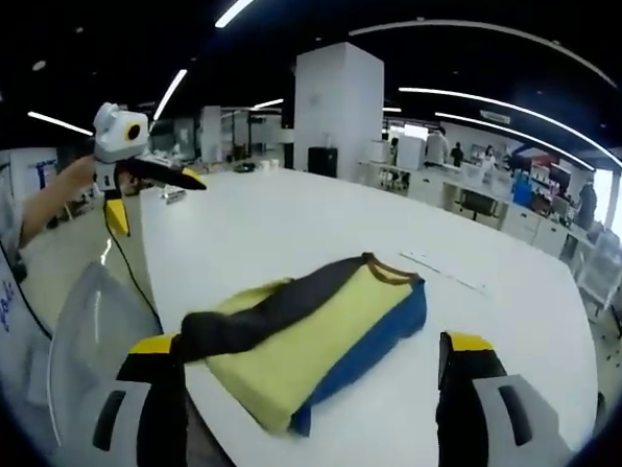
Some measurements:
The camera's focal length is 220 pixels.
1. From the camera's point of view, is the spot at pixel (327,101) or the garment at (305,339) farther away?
the spot at pixel (327,101)
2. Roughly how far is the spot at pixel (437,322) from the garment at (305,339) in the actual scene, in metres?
0.248 metres
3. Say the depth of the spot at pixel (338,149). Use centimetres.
291.8 centimetres
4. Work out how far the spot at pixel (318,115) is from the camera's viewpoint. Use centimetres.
294.0 centimetres
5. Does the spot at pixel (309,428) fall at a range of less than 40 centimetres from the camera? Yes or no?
yes
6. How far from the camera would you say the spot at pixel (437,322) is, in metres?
0.339 metres
